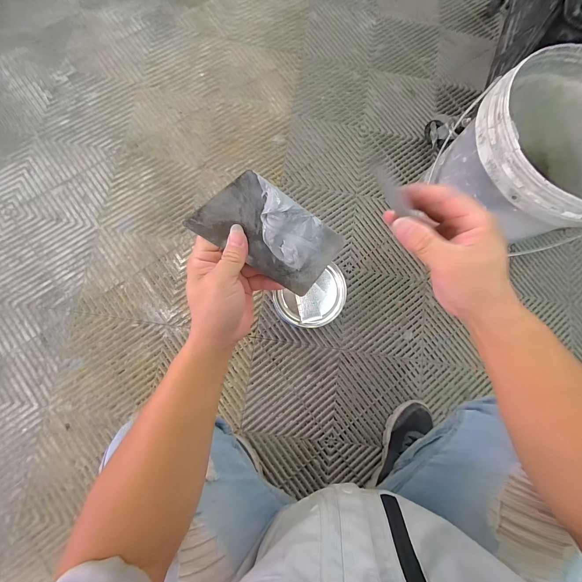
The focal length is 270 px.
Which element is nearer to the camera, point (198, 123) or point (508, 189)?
point (508, 189)

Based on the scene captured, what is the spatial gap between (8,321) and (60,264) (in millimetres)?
157

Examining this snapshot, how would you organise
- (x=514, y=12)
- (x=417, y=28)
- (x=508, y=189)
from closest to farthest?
1. (x=508, y=189)
2. (x=514, y=12)
3. (x=417, y=28)

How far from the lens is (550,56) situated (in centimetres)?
43.7

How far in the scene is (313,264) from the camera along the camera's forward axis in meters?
0.27

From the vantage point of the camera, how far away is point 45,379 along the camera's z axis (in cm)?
57.1

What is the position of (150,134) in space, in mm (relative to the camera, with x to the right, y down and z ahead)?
(-350, -390, 672)

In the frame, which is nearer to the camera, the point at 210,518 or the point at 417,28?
the point at 210,518

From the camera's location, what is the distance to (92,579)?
18.7 cm

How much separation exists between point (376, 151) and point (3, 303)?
95.5 centimetres

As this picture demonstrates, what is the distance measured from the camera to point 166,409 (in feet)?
0.77

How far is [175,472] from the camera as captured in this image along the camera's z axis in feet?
0.75

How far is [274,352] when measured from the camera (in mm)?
628

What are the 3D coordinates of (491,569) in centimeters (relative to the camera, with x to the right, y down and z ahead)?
(14.1, 19.6, 19.0)

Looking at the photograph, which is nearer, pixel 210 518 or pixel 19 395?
pixel 210 518

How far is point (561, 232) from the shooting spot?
0.74 metres

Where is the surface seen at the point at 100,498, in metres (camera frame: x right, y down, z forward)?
(-0.153, 0.167, 0.218)

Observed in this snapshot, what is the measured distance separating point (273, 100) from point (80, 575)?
0.90 metres

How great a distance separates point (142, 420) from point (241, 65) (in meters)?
0.87

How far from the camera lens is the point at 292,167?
27.85 inches

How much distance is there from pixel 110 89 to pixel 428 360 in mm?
1027

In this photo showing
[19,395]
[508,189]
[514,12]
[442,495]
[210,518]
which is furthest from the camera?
[514,12]

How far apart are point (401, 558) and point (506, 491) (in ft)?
0.43
